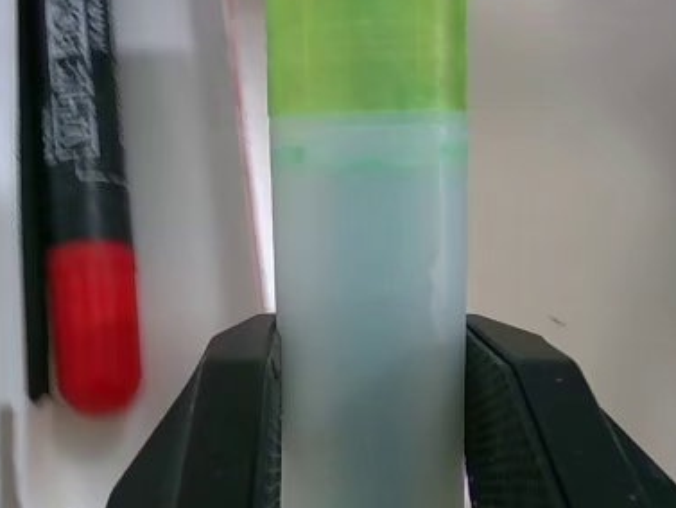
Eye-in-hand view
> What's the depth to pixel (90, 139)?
It's about 5.7 inches away.
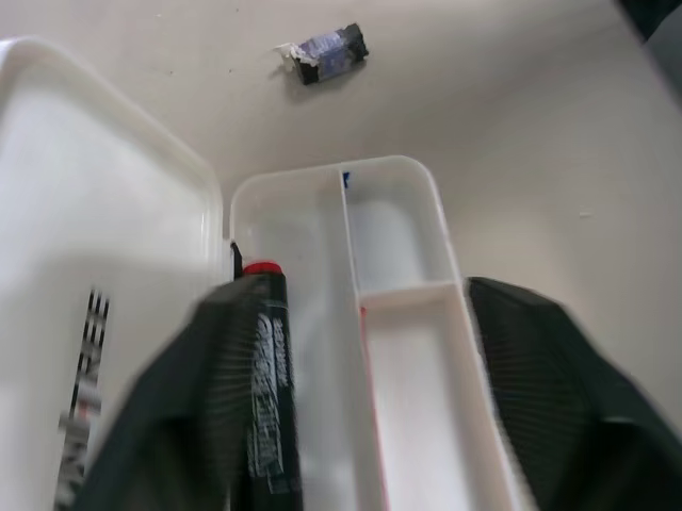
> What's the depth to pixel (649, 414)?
It's about 2.4 inches away.
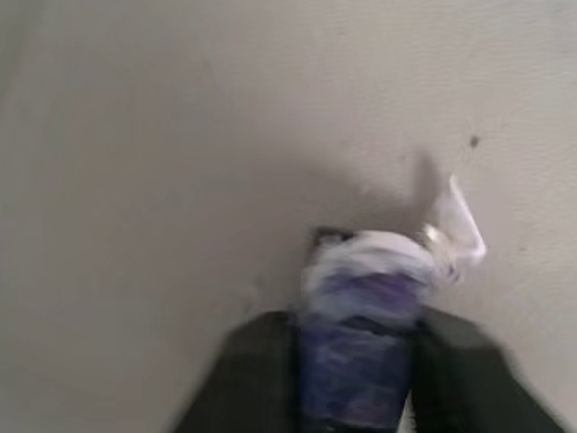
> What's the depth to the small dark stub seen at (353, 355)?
It's about 3.4 inches away.
